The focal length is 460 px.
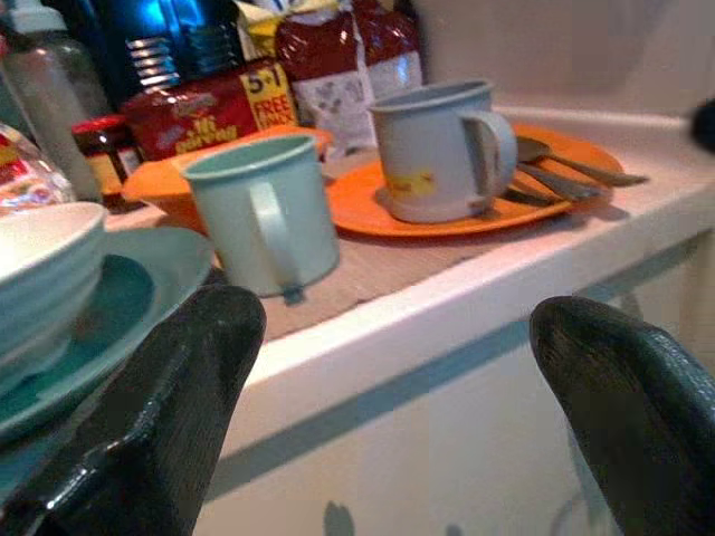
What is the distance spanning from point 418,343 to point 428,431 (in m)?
0.091

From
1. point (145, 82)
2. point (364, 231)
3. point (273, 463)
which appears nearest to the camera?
point (273, 463)

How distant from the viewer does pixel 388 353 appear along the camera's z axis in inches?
9.25

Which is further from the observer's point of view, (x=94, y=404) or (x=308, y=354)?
(x=308, y=354)

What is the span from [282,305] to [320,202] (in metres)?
0.065

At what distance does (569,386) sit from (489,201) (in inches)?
8.82

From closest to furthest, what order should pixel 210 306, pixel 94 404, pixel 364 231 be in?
pixel 94 404
pixel 210 306
pixel 364 231

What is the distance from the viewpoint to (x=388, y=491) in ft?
1.014

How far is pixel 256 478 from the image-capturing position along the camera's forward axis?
0.839 ft

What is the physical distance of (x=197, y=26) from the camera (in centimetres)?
62.2

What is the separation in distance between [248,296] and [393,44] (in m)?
0.536

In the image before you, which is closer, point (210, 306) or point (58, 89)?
point (210, 306)

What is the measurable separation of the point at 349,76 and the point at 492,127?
32.8 cm

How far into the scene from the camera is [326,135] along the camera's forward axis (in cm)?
41.8

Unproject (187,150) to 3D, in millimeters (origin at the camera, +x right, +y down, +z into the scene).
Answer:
(-195, -133, 507)

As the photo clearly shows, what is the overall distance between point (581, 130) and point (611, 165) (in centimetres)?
7.3

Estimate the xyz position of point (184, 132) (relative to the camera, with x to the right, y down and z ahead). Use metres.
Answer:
(-0.195, -0.151, 0.500)

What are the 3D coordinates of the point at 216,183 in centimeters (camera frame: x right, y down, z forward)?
(-7.5, -4.4, 23.6)

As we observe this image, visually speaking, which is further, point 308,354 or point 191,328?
point 308,354

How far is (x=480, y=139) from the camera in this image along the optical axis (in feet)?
0.880

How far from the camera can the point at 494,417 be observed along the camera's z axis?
0.323 m

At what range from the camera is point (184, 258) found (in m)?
0.287

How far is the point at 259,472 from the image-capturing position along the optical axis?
0.255m
